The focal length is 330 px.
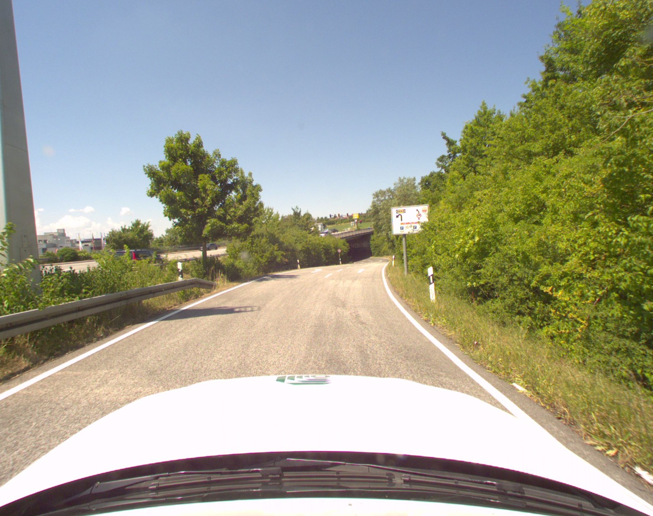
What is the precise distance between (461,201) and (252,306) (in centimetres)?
933

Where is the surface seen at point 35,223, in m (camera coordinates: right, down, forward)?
(-5.49, -0.64, 5.78)

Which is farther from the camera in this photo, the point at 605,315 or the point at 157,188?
the point at 157,188

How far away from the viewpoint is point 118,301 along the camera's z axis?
262 inches

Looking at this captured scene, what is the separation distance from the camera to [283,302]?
945 centimetres

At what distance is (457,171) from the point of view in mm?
24617

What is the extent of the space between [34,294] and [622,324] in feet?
26.7

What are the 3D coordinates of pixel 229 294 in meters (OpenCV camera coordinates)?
(-3.28, 1.21, 10.84)

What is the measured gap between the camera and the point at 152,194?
54.5ft

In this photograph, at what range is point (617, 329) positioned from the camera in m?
4.28

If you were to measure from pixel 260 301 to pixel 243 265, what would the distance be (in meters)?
13.1

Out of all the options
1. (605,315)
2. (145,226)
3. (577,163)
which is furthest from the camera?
(145,226)

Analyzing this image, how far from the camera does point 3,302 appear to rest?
4.77m

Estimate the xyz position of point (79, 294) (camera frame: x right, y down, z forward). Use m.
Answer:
(-4.73, 0.68, 5.97)

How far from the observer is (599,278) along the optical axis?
4652 mm

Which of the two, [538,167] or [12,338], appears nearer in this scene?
[12,338]

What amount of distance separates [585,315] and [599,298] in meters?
0.42

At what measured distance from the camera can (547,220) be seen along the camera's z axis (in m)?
6.16

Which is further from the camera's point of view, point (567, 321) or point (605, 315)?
point (567, 321)

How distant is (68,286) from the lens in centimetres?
550

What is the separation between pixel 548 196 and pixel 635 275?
3661 mm

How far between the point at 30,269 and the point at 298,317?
16.7 feet

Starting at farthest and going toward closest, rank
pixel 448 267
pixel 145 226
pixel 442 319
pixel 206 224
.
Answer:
pixel 145 226 → pixel 206 224 → pixel 448 267 → pixel 442 319
